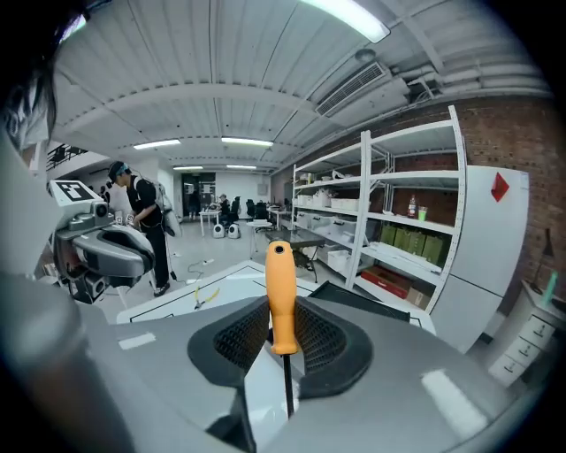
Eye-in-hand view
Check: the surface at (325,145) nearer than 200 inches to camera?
yes

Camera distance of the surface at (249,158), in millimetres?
5384

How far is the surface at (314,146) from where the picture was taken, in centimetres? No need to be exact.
328

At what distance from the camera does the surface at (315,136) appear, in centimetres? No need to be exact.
329

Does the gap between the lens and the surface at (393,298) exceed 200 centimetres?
no

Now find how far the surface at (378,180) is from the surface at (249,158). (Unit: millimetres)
5327

